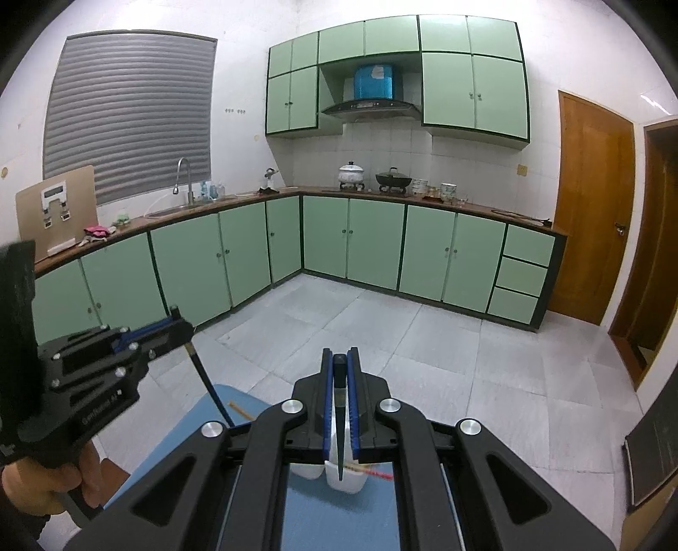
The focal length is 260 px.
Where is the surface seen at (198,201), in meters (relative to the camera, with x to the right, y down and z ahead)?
(-1.100, -0.679, 1.748)

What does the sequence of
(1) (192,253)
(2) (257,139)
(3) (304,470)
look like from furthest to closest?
1. (2) (257,139)
2. (1) (192,253)
3. (3) (304,470)

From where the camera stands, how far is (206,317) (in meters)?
1.606

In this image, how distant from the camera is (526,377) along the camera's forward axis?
1191 mm

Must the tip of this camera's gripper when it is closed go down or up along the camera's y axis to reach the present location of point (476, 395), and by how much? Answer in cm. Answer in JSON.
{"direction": "down", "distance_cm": 51.9}

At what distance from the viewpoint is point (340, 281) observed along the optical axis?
7.750 ft

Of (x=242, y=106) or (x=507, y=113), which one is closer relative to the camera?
(x=507, y=113)

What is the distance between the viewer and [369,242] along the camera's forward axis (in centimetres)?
205.5

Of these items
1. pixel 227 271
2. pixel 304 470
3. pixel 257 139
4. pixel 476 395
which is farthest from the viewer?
pixel 257 139

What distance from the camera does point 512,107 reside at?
1.148m

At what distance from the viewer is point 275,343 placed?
153.2 centimetres

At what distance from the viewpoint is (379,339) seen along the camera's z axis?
5.222 ft

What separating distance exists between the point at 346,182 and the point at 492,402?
200.1 cm

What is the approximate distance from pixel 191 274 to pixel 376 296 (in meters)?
1.405

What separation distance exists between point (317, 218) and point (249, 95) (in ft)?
4.815

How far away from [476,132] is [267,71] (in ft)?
6.991

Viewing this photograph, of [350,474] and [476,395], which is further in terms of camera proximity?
[476,395]

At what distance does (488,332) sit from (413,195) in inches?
46.98

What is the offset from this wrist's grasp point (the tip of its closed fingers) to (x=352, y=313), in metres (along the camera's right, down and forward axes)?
(0.094, 0.146, 1.745)

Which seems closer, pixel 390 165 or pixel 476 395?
pixel 476 395

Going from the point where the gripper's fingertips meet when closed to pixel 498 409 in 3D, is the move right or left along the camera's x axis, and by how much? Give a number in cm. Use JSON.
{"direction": "right", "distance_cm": 79.9}

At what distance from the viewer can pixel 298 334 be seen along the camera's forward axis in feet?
5.332

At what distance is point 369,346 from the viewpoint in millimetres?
1533

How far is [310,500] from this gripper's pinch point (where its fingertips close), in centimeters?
38.6

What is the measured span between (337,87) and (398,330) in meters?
2.325

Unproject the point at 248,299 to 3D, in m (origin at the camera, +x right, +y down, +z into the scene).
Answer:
(-0.733, 0.088, 2.019)

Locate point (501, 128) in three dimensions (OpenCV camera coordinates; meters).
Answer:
(1.108, -1.092, 1.266)
